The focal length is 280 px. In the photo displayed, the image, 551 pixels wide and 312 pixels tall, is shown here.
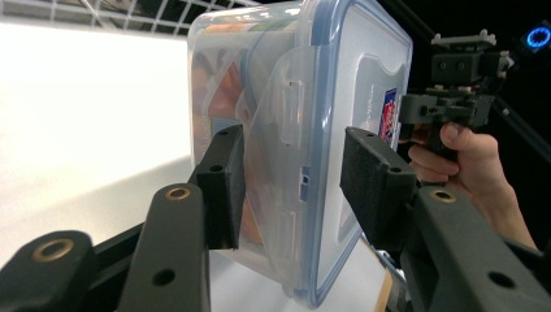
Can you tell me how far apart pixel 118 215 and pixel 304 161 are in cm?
28.0

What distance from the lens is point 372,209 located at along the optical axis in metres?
0.09

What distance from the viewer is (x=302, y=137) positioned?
0.12 metres

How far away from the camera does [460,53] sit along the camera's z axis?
284mm

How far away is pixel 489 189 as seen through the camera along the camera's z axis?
0.917 ft

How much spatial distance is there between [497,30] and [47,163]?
132.6cm

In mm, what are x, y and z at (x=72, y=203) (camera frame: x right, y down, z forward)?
(-216, 50, 297)

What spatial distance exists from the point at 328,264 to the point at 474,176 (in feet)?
0.69

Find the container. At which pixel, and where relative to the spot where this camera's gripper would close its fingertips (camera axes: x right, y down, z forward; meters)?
(286, 98), offset (-0.005, -0.028, 0.013)

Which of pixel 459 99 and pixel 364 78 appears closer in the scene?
pixel 364 78

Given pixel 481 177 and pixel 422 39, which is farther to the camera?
pixel 422 39

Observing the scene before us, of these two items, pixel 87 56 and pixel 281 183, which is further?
pixel 87 56

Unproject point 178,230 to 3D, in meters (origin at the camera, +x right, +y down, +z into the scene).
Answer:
(-0.022, 0.017, 0.063)

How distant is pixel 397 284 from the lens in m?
0.58

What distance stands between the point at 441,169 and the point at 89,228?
1.216 ft

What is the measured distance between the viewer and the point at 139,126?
42.3 cm

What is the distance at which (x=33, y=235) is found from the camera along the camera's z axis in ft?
0.85

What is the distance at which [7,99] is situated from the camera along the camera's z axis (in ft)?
1.09
